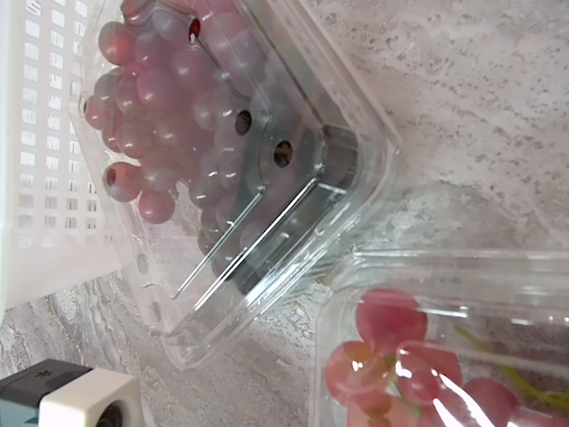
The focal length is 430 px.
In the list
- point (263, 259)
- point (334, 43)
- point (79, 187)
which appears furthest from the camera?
point (79, 187)

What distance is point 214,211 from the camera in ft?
0.559

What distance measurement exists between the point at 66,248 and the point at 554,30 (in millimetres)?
257

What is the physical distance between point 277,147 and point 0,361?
0.563 m

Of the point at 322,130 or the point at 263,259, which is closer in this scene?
the point at 322,130

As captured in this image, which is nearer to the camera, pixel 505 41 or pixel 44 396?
pixel 44 396

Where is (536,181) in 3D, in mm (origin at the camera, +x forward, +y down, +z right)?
(157, -9, 89)

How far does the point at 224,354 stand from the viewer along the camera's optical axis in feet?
0.841

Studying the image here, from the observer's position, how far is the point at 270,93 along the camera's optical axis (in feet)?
0.494

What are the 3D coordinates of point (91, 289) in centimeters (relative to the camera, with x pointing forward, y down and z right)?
(37.4, 6.4, -17.1)

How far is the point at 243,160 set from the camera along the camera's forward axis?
0.160m

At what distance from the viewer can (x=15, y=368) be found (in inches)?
19.47

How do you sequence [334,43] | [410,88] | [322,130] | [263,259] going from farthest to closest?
[334,43]
[410,88]
[263,259]
[322,130]

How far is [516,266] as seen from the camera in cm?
15.9

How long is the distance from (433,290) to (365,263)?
33 mm

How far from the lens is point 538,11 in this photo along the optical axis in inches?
6.40

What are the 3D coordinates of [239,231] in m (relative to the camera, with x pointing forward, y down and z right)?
(0.163, 0.007, -0.017)

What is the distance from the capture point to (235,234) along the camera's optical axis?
0.536 ft

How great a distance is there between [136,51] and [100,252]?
0.139 metres

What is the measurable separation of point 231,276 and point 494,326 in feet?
0.331

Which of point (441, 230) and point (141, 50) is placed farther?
point (141, 50)

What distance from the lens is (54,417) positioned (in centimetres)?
14.0

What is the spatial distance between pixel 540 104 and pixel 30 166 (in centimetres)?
23.5
